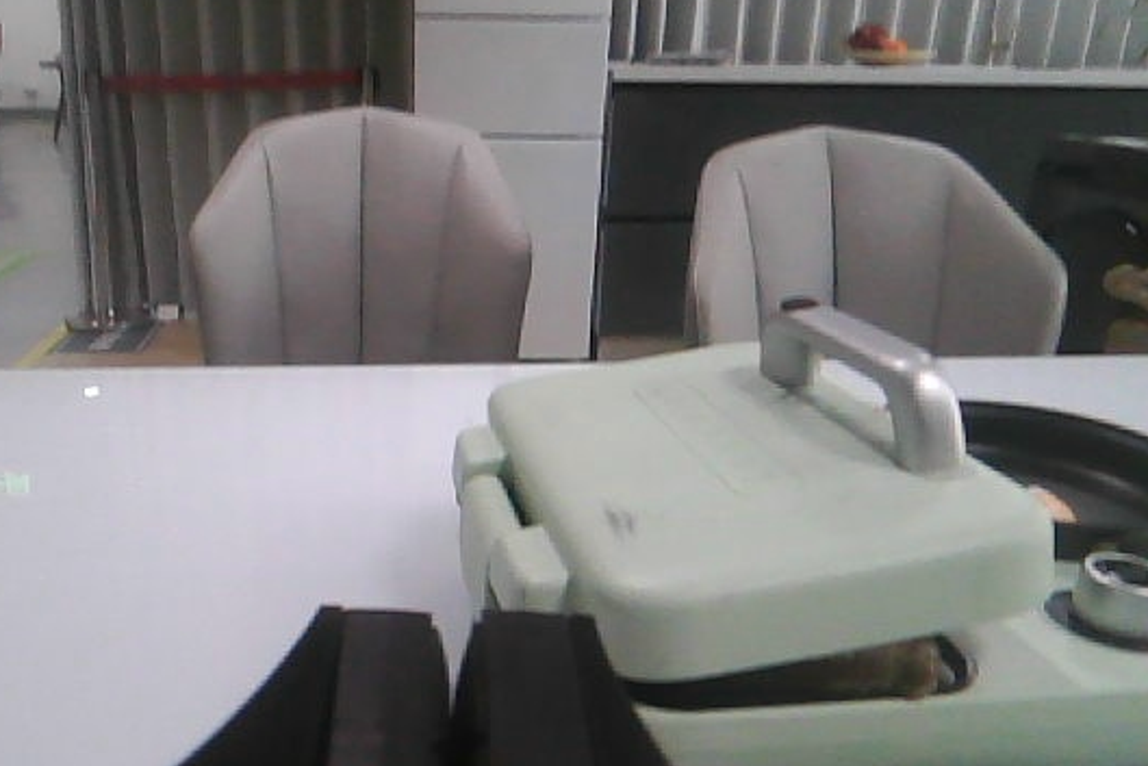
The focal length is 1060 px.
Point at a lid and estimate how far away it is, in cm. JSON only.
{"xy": [738, 515], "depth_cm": 38.6}
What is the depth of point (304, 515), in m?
0.640
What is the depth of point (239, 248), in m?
1.510
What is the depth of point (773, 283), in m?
1.374
